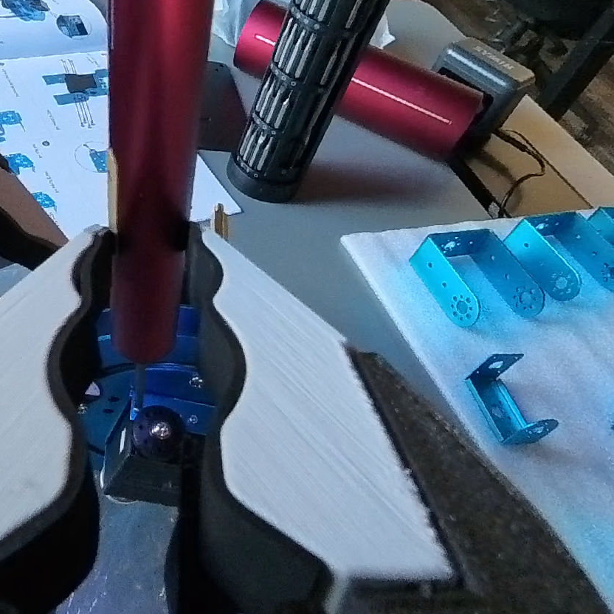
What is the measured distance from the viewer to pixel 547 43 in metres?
2.40

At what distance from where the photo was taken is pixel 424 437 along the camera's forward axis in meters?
0.09

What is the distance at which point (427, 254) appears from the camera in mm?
430

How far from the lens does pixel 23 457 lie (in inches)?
2.75

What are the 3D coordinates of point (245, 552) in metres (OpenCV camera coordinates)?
(-0.008, 0.029, 0.071)

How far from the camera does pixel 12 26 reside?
0.44 m

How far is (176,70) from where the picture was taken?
0.10 metres

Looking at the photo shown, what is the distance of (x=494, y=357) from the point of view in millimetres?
374

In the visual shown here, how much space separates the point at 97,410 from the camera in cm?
20.6

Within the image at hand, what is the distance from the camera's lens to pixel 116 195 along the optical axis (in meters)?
0.12
